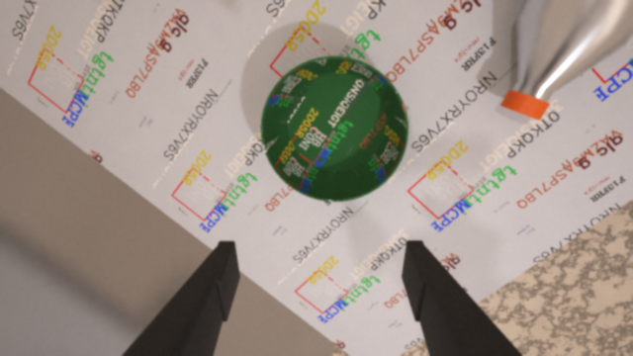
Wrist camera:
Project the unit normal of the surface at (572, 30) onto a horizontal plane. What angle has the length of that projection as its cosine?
roughly 53°

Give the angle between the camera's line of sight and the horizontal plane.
roughly 69°

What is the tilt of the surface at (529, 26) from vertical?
roughly 14°

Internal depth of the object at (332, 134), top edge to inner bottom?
roughly 1.7 inches

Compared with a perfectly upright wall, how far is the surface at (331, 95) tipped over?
roughly 90°

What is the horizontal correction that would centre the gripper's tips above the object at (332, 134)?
roughly 0.5 inches

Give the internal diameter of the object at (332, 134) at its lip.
roughly 4.6 inches

